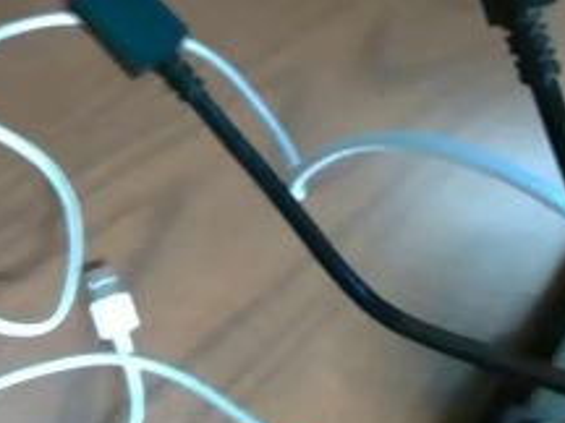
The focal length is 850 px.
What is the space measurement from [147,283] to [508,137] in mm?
270

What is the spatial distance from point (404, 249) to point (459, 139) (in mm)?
82

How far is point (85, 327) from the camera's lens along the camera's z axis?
1.037ft

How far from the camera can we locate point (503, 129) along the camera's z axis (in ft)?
1.674

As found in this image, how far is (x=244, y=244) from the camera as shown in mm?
370

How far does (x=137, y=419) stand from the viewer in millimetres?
326

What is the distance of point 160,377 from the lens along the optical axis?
335 millimetres

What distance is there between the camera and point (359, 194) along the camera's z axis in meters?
0.420

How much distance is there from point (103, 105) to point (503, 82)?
279mm

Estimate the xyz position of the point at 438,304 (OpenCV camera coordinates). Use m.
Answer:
(0.082, 0.048, 0.450)

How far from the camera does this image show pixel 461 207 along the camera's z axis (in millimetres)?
474

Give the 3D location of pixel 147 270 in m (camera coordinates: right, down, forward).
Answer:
(-0.053, 0.023, 0.337)

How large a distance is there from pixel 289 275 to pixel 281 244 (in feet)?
0.048

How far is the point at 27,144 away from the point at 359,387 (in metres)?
0.195

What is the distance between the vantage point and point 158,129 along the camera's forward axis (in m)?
0.346

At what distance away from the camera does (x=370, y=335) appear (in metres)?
0.415

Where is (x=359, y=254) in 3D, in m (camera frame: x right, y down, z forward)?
(0.037, 0.021, 0.415)
